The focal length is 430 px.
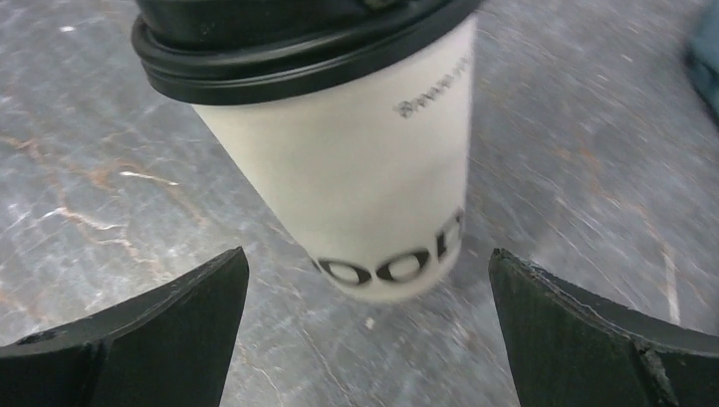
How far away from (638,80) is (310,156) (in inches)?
11.82

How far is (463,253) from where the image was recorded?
0.844 ft

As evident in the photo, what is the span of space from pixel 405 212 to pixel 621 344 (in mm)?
64

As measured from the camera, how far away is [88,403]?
66 mm

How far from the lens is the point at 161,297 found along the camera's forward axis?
0.100m

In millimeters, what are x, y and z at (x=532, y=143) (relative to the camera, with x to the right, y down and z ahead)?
(114, -39, 281)

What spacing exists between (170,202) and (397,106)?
20.4cm

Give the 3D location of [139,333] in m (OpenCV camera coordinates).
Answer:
(-0.041, 0.024, 0.081)

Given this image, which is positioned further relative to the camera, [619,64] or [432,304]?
[619,64]

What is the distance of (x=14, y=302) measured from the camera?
236 mm

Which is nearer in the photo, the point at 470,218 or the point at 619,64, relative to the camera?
the point at 470,218

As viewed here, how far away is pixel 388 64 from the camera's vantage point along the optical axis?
0.270 feet

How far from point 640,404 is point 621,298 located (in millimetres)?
224

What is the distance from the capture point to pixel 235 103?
88 millimetres

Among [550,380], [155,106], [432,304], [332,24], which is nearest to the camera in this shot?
[332,24]

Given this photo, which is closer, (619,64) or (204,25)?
(204,25)

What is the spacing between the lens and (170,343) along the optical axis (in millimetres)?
93

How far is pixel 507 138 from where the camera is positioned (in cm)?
28.0

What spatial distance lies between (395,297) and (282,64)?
0.350 ft

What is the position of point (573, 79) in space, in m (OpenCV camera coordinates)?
(0.150, -0.087, 0.296)

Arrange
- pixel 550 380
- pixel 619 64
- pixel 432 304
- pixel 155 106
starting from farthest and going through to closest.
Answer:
1. pixel 619 64
2. pixel 155 106
3. pixel 432 304
4. pixel 550 380

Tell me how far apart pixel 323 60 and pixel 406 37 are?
16mm

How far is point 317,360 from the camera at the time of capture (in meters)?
0.236
